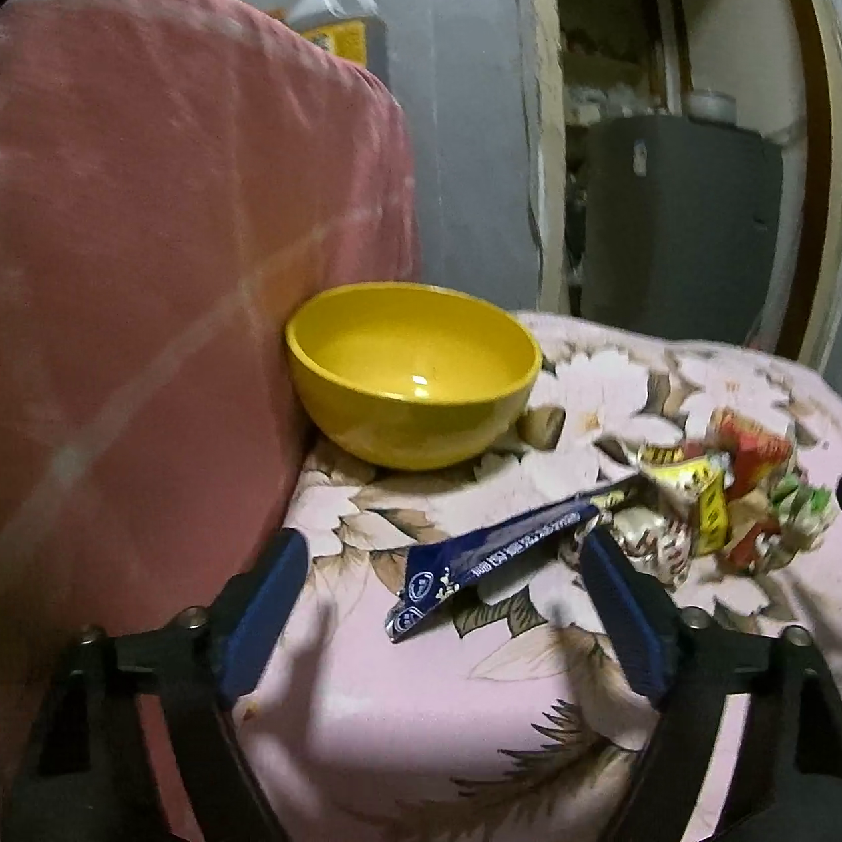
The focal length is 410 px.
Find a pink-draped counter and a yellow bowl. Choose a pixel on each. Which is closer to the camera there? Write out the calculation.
Pink-draped counter: at (106, 277), depth ≈ 6.5 cm
Yellow bowl: at (412, 377), depth ≈ 28.2 cm
Depths: 6.5 < 28.2
Closer to the camera: pink-draped counter
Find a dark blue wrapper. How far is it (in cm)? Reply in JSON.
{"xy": [505, 550], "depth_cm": 14.0}
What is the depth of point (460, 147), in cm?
51.2
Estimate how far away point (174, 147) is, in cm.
7.6
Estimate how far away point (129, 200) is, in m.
0.066
